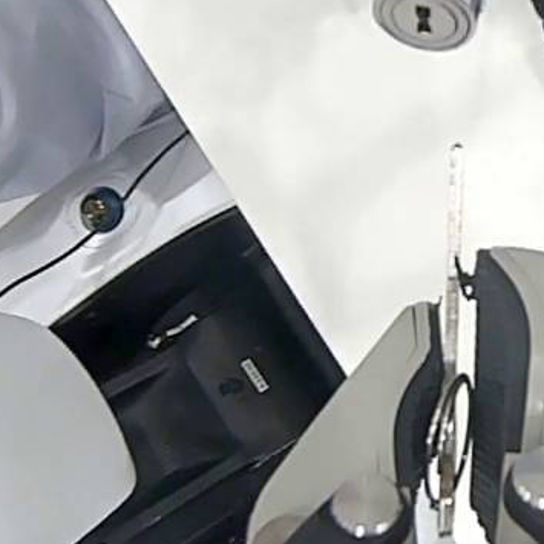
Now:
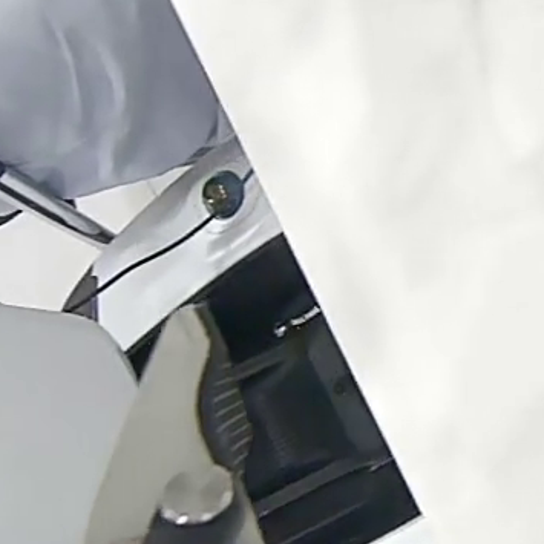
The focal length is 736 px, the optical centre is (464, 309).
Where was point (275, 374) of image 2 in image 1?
[155, 385]
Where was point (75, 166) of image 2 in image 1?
out of view
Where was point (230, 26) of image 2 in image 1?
[189, 51]
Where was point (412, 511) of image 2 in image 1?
hidden
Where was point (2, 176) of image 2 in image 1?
out of view
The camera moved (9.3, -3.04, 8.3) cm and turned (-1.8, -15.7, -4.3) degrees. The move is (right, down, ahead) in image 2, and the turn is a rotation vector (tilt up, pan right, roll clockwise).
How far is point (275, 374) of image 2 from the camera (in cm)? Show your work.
Same point in image 1: (155, 385)
Lens distortion: small
Without the rotation = (155, 385) rotated by (1.8, 15.7, 4.3) degrees = (369, 343)
Shift in x = 369 - 275 = 94 px
Pixels from centre = 369 - 464 = -95 px
Depth = (focal length * move right - pixels from centre * move ahead) / shift = (736 * 9.3 - (-95) * 8.3) / 94 = (6844.8 - (-788.5)) / 94 = 7633.3 / 94 = 81.2 cm
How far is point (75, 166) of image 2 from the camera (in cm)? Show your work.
Same point in image 1: out of view, so can't triangulate
Depth by eye: about 65.7 cm
